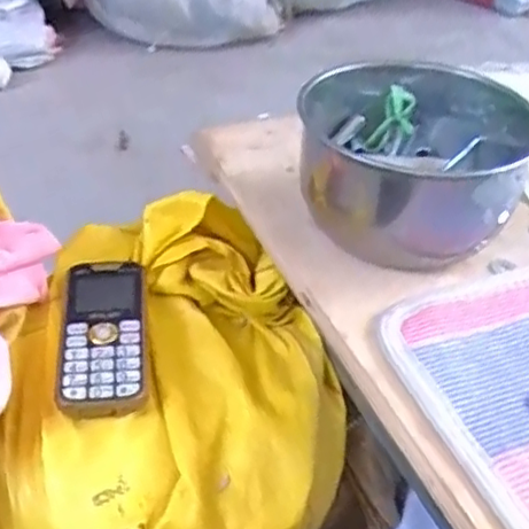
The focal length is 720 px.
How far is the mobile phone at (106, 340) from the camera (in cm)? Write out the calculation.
Edges: (101, 262), (101, 416)
Actual size parallel to the image plane ~ 10.6 cm
Size in the image = 416 - 262 = 154 px
Distance = focal length * actual size / size in the image = 720 * 10.6 / 154 = 49.6 cm
